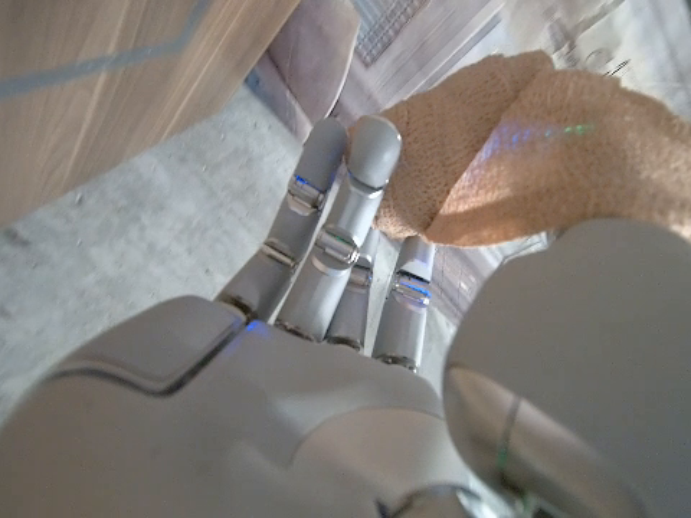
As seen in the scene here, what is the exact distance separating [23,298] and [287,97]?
1.557 ft

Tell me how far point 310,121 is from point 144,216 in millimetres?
328

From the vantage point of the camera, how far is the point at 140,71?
13.00 inches

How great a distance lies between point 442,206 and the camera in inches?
4.54

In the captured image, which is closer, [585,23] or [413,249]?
[413,249]

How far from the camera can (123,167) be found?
19.20 inches

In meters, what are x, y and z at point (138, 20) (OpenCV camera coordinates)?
(-0.164, -0.175, 0.271)

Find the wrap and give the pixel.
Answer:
(573, 160)

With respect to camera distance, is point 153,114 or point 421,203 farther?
point 153,114

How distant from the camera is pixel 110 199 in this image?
1.517 feet

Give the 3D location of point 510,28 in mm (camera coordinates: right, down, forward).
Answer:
(246, -317, 473)

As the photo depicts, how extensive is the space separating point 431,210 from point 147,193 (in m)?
0.51

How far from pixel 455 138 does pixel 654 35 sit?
1.739 feet

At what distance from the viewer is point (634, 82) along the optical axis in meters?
0.44

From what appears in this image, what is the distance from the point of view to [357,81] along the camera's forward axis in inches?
22.90

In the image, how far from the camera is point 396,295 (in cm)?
13.1

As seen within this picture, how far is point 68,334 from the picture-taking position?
38.1cm

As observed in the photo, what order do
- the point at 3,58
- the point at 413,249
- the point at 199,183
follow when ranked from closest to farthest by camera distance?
the point at 413,249 → the point at 3,58 → the point at 199,183
